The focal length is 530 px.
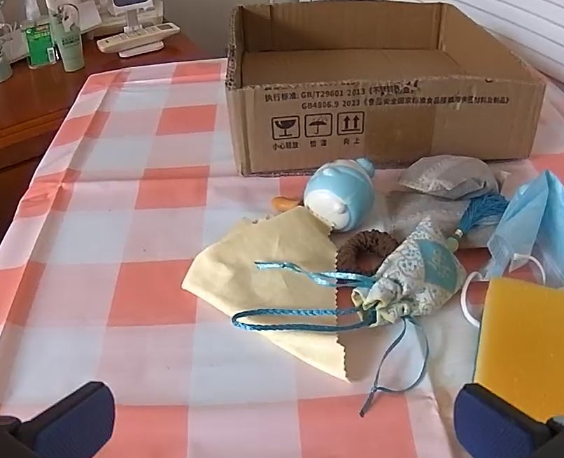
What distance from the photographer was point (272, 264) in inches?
12.01

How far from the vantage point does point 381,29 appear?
0.565 metres

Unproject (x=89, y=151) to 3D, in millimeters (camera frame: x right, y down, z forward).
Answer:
(-169, -70, 438)

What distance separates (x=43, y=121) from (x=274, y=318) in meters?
0.501

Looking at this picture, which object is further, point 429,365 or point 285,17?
point 285,17

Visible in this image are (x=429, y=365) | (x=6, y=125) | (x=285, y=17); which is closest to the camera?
(x=429, y=365)

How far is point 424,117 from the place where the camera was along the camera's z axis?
0.376 meters

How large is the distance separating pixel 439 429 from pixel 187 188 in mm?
254

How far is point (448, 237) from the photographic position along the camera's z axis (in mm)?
324

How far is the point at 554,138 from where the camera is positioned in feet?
1.462

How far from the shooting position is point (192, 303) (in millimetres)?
307

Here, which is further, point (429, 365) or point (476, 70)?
point (476, 70)

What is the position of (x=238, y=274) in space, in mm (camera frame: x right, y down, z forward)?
(-25, 27, 306)

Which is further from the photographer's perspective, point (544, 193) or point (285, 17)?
point (285, 17)

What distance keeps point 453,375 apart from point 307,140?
0.201 m

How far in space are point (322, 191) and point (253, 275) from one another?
0.070 m

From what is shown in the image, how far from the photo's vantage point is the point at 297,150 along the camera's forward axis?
38.7 cm

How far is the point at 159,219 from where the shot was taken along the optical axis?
0.367 metres

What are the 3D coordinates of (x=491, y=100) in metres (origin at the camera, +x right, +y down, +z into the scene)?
(0.159, -0.100, 0.368)

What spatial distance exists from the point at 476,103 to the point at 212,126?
0.233m

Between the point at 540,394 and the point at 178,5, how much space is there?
1043mm

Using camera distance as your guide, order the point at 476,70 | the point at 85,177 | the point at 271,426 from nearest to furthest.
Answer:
the point at 271,426
the point at 85,177
the point at 476,70

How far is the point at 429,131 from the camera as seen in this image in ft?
1.259
